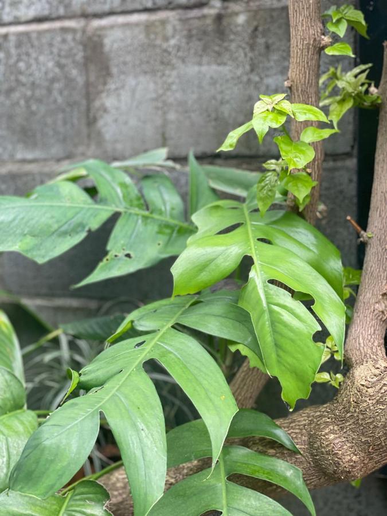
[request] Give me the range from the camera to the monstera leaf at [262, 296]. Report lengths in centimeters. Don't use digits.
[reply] One hundred eleven centimetres
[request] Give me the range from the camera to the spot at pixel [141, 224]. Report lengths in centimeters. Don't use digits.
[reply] One hundred forty-nine centimetres
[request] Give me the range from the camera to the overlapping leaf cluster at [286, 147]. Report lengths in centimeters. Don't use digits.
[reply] One hundred seventeen centimetres
